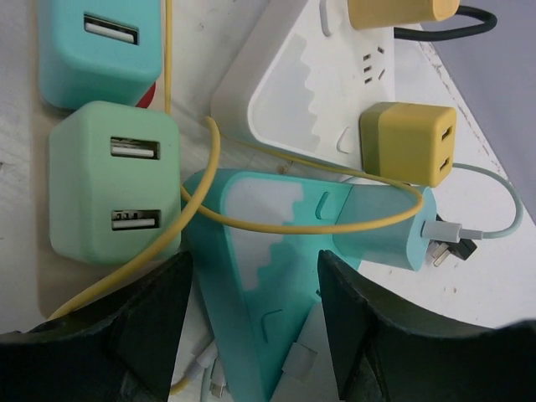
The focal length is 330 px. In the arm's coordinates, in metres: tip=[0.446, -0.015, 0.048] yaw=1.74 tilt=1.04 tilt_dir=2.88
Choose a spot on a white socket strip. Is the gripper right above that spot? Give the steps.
White socket strip: pixel (293, 92)
Where the gripper would land: (255, 257)
Offset right in the image ≈ 0.013 m
Offset up in the image ≈ 0.076 m
Image right, in the arm's axes = (cos(yaw), sin(yaw)) = (cos(1.74), sin(1.74)) = (-0.168, 0.986)
Image up, in the arm's axes = (-sin(yaw), cos(yaw)) = (-0.986, -0.168)
Move = offset right × image right + offset up × image up = 0.013 × (-0.168, 0.986) + 0.076 × (-0.986, -0.168) = (-0.077, 0.000) m
Target = tip + move = (0.446, -0.015) + (-0.077, 0.000) = (0.369, -0.015) m
Length of the move = √((-0.077)² + 0.000²) = 0.077 m
Lined up (within 0.02 m)? 0.077 ≥ 0.02, so no
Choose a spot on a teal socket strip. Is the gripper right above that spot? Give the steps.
Teal socket strip: pixel (252, 285)
Where the gripper would land: (255, 257)
Offset right in the image ≈ -0.010 m
Offset up in the image ≈ -0.009 m
Image right, in the arm's axes = (cos(yaw), sin(yaw)) = (cos(1.74), sin(1.74)) = (-0.168, 0.986)
Image up, in the arm's axes = (-sin(yaw), cos(yaw)) = (-0.986, -0.168)
Move = offset right × image right + offset up × image up = -0.010 × (-0.168, 0.986) + (-0.009) × (-0.986, -0.168) = (0.011, -0.008) m
Target = tip + move = (0.446, -0.015) + (0.011, -0.008) = (0.457, -0.023) m
Length of the move = √(0.011² + (-0.008)²) = 0.014 m
Lined up (within 0.02 m)? 0.014 < 0.02, so yes
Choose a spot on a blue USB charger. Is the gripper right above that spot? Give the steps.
Blue USB charger: pixel (97, 46)
Where the gripper would land: (255, 257)
Offset right in the image ≈ -0.071 m
Offset up in the image ≈ 0.057 m
Image right, in the arm's axes = (cos(yaw), sin(yaw)) = (cos(1.74), sin(1.74)) = (-0.168, 0.986)
Image up, in the arm's axes = (-sin(yaw), cos(yaw)) = (-0.986, -0.168)
Move = offset right × image right + offset up × image up = -0.071 × (-0.168, 0.986) + 0.057 × (-0.986, -0.168) = (-0.044, -0.080) m
Target = tip + move = (0.446, -0.015) + (-0.044, -0.080) = (0.402, -0.095) m
Length of the move = √((-0.044)² + (-0.080)²) = 0.091 m
Lined up (within 0.02 m)? 0.091 ≥ 0.02, so no
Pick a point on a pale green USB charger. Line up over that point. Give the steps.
Pale green USB charger: pixel (113, 180)
Where the gripper would land: (255, 257)
Offset right in the image ≈ -0.068 m
Offset up in the image ≈ 0.025 m
Image right, in the arm's axes = (cos(yaw), sin(yaw)) = (cos(1.74), sin(1.74)) = (-0.168, 0.986)
Image up, in the arm's axes = (-sin(yaw), cos(yaw)) = (-0.986, -0.168)
Move = offset right × image right + offset up × image up = -0.068 × (-0.168, 0.986) + 0.025 × (-0.986, -0.168) = (-0.013, -0.071) m
Target = tip + move = (0.446, -0.015) + (-0.013, -0.071) = (0.433, -0.086) m
Length of the move = √((-0.013)² + (-0.071)²) = 0.072 m
Lined up to begin with (within 0.02 m)? 0.072 ≥ 0.02, so no
